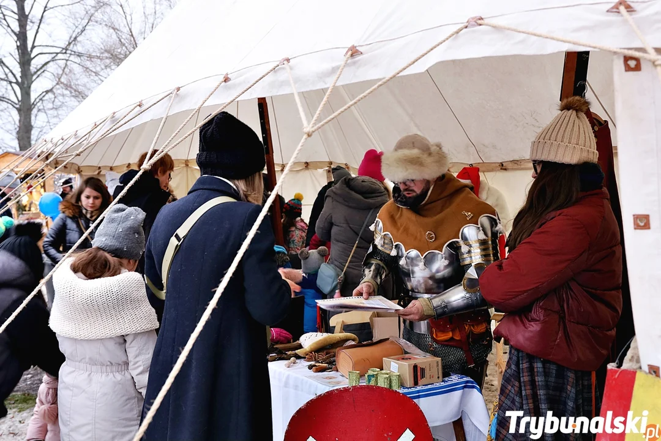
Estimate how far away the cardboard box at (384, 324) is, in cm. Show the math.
Edges: (370, 323), (400, 323)
Real size ≈ 14.2 cm
Size in the image = 400 - 370 = 30 px
Focal length ≈ 560 px
Distance = focal length * real size / size in the image = 560 * 14.2 / 30 = 265.1 cm
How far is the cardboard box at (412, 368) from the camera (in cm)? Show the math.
Edges: (383, 369), (441, 364)
Real size ≈ 22.2 cm
Size in the image = sqrt((441 - 383)^2 + (369 - 364)^2) = 58 px
Distance = focal length * real size / size in the image = 560 * 22.2 / 58 = 214.3 cm
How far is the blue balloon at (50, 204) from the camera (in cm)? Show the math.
Edges: (53, 192), (53, 220)
Real size ≈ 32.4 cm
Size in the image = 220 - 192 = 28 px
Distance = focal length * real size / size in the image = 560 * 32.4 / 28 = 648.0 cm
